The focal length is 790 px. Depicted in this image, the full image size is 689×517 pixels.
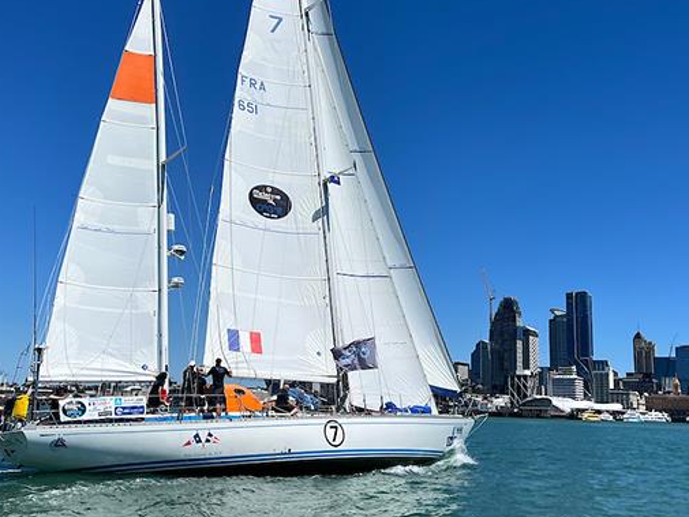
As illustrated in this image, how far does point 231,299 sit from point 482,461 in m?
18.8

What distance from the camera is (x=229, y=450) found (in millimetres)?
23384

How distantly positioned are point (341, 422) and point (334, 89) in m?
12.5

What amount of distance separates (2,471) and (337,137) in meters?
15.8

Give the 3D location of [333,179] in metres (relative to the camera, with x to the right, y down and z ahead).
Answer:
(-0.38, -2.90, 28.68)

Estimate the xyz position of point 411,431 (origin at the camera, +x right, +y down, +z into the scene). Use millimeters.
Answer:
(2117, 5393, 24994)

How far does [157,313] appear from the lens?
27691mm

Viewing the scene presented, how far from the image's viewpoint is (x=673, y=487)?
29900mm

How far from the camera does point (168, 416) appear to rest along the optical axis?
24.0 meters

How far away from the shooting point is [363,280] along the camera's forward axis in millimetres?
27732

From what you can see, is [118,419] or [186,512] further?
[118,419]

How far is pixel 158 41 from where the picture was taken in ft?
96.1

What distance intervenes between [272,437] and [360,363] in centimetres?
417

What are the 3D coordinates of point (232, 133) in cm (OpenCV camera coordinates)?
(-389, -441, 2772)

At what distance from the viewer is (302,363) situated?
27.0 m

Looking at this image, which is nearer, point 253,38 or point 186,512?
point 186,512

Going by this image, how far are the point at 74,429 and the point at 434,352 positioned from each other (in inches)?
469

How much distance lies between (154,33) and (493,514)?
20498 mm

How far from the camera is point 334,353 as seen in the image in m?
26.3

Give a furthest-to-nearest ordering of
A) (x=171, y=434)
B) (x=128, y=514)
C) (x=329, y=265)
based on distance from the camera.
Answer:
1. (x=329, y=265)
2. (x=171, y=434)
3. (x=128, y=514)

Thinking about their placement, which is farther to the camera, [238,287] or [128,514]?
[238,287]

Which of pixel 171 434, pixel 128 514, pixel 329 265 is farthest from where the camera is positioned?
pixel 329 265

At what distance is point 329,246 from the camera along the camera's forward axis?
27.9m
